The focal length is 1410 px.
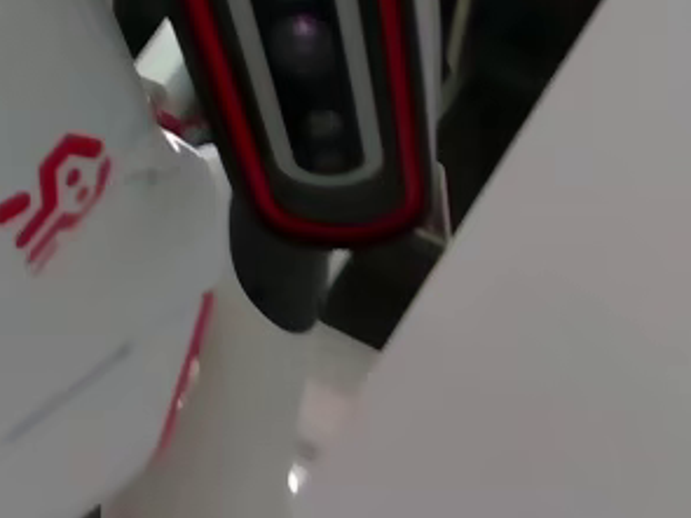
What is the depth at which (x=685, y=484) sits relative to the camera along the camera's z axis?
0.792 m

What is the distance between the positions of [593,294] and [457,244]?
0.090 metres

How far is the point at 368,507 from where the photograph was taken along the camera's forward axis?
2.649 feet

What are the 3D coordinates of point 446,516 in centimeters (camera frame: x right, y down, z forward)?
(5.7, 14.5, 79.9)

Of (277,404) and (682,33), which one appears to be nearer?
(277,404)

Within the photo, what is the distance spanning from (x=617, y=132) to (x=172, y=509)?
520 millimetres

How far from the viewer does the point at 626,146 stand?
35.53 inches

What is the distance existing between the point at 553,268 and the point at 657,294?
0.209 feet

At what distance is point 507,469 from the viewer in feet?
2.653

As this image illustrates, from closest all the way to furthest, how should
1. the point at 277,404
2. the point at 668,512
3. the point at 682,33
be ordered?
the point at 277,404 < the point at 668,512 < the point at 682,33

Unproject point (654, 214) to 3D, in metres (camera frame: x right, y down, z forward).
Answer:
(0.192, -0.028, 0.875)

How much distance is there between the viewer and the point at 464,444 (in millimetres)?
818

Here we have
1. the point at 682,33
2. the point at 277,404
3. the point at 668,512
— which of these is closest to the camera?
the point at 277,404

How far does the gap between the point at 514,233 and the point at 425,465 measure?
16.1 centimetres

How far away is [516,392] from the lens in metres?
0.830

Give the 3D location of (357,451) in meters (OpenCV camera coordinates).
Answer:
(0.007, 0.111, 0.823)

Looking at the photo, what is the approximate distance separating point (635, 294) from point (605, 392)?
0.067 meters

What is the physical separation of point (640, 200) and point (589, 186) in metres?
0.033

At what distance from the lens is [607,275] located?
0.859 m

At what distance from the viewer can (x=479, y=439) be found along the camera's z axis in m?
0.819

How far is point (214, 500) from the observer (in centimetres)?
47.5

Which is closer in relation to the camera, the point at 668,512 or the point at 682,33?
the point at 668,512
